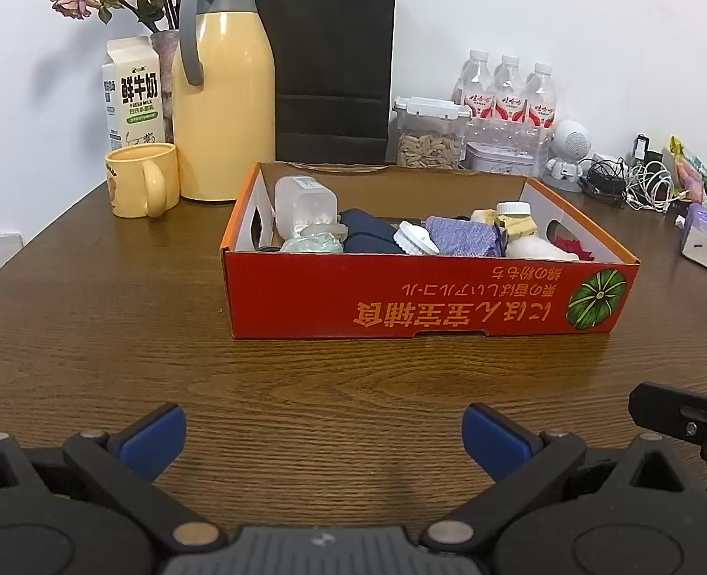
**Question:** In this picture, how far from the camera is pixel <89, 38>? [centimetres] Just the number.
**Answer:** 61.1

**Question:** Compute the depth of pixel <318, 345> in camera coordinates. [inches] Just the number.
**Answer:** 12.0

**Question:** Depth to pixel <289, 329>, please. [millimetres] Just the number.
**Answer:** 300

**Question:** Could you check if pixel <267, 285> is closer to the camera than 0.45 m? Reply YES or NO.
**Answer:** YES

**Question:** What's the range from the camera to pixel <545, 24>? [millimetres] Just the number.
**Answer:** 646

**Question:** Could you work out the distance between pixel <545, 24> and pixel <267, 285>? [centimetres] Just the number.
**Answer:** 74.1

